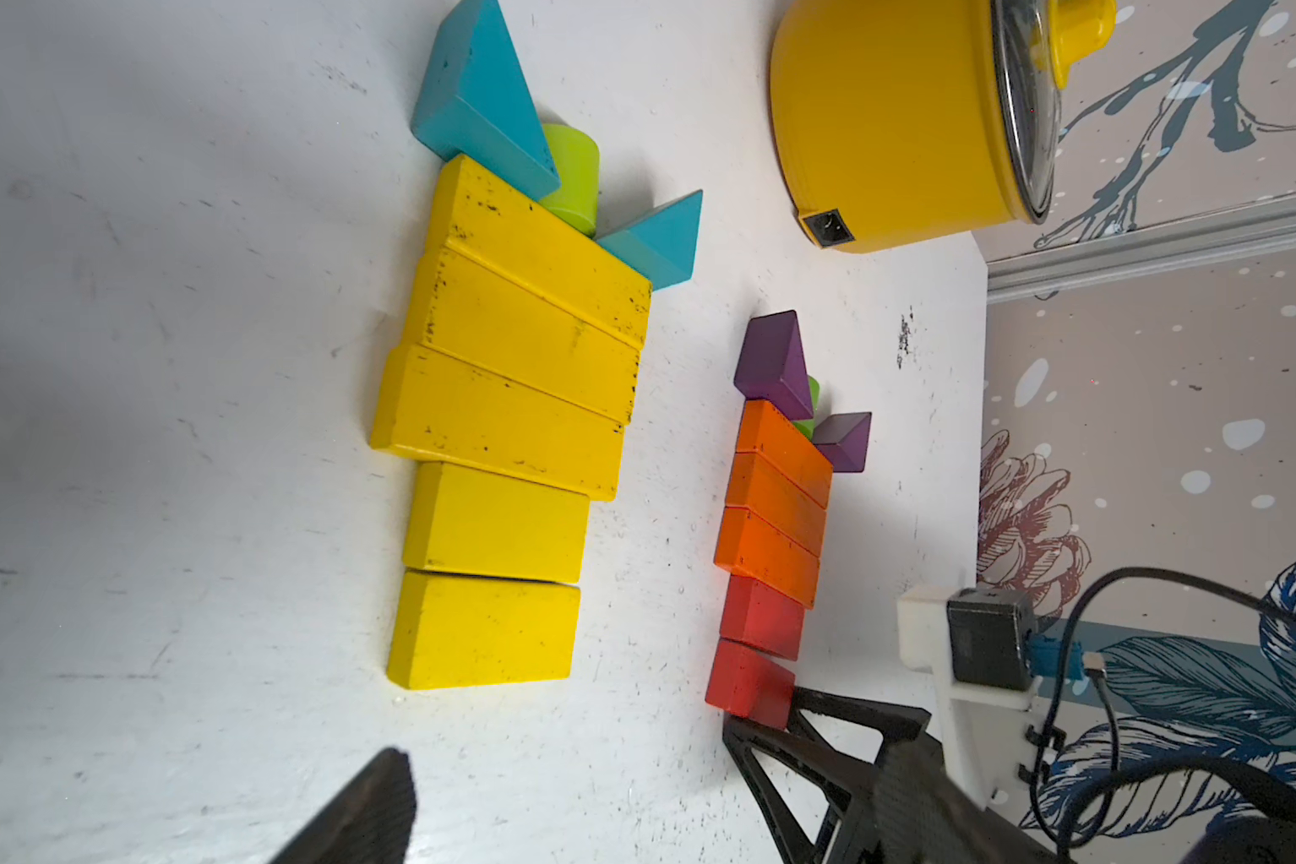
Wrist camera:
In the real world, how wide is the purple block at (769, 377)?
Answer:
Approx. 3.6 centimetres
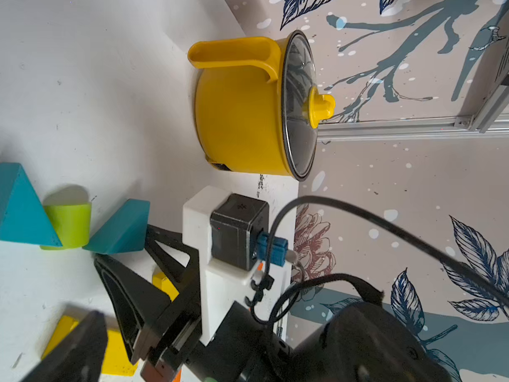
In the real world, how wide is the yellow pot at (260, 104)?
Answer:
Approx. 16.9 centimetres
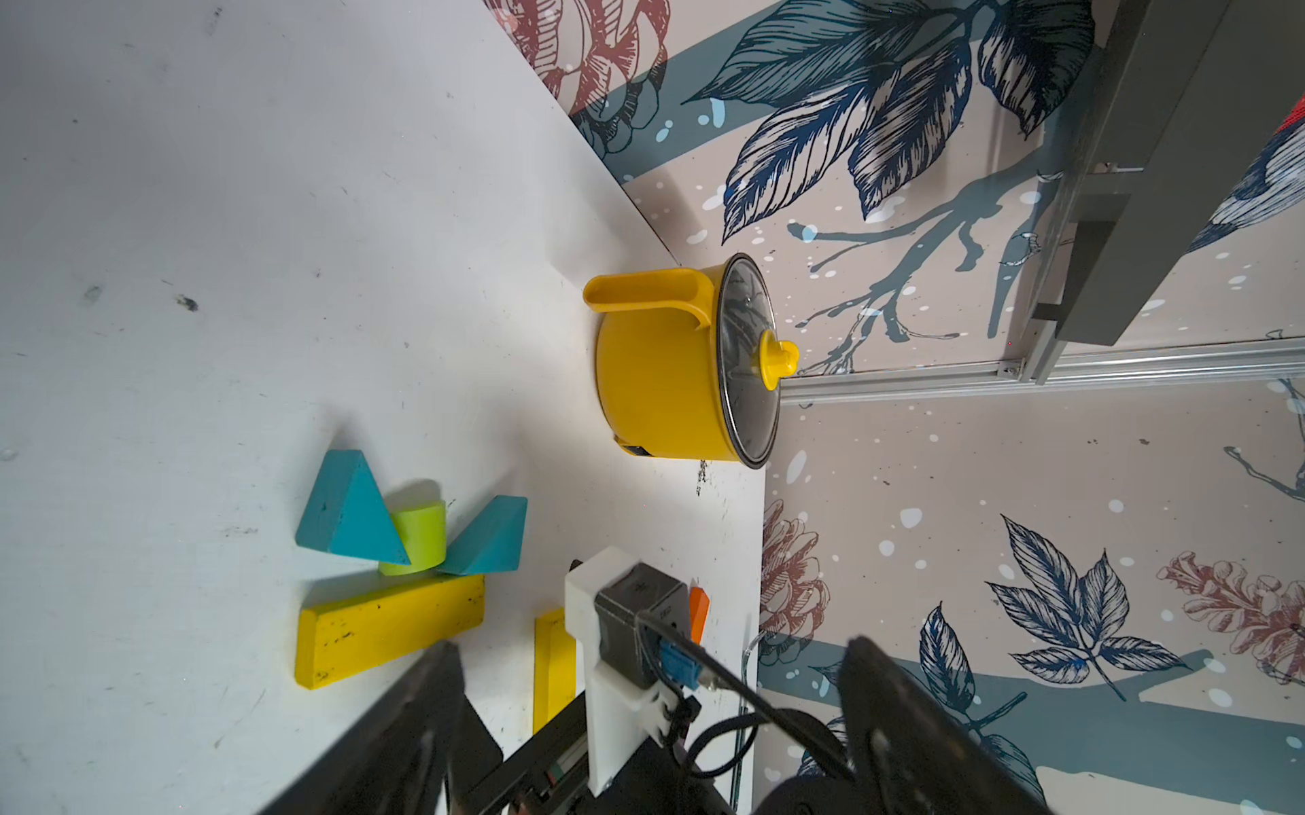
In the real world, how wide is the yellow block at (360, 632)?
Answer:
Approx. 3.3 centimetres
